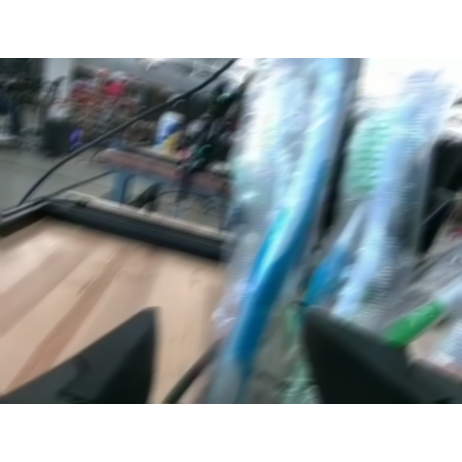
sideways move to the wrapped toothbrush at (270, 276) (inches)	0.4 to the right
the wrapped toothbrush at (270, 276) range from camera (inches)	3.8
